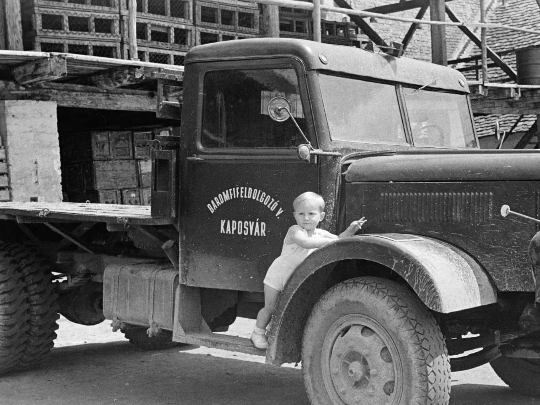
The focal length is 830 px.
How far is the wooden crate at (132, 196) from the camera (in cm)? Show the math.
Edges: (121, 196), (140, 196)
Real size ≈ 29.9 cm
Size in pixels = 140 - 121 = 19 px
Distance from the camera = focal length · real size / size in pixels = 830 · 29.9 / 19 = 1306.2 cm
